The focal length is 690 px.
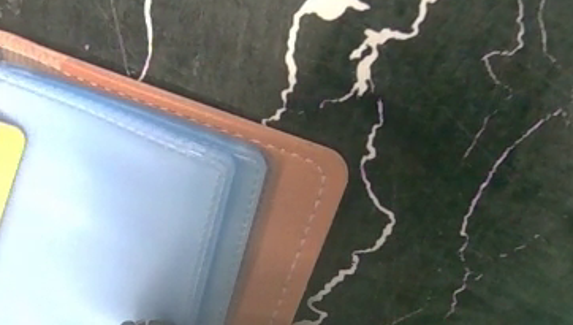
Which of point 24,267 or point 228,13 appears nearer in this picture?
point 228,13

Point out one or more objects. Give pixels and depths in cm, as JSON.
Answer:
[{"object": "card holder", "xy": [307, 224], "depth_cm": 13.1}]

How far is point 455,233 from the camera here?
0.416 feet

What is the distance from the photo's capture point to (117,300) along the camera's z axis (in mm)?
145

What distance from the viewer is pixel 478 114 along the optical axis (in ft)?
0.386

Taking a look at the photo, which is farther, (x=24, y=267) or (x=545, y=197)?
(x=24, y=267)

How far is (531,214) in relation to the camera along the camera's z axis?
122mm

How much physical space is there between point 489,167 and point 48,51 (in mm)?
84

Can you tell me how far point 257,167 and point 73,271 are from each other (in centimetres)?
5.0

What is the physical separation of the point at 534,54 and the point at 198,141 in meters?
0.055

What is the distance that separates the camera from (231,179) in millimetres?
128

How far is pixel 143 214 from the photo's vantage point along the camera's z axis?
134mm

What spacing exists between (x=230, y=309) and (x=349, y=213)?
32 millimetres

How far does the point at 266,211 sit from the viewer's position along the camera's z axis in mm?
130

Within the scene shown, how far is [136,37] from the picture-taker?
12.8cm

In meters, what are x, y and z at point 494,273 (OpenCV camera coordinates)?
(0.036, 0.020, 0.128)

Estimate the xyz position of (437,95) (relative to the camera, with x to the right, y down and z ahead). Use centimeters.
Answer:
(2.3, -1.0, 11.8)
